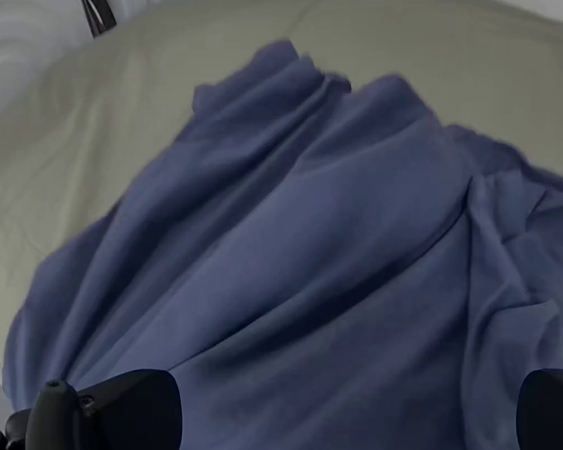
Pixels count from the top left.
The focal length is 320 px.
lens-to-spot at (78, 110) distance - 26.0 cm
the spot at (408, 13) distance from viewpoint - 30.9 cm
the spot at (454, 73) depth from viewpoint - 23.3 cm
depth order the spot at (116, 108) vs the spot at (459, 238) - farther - The spot at (116, 108)
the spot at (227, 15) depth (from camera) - 33.2 cm
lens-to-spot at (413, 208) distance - 12.6 cm
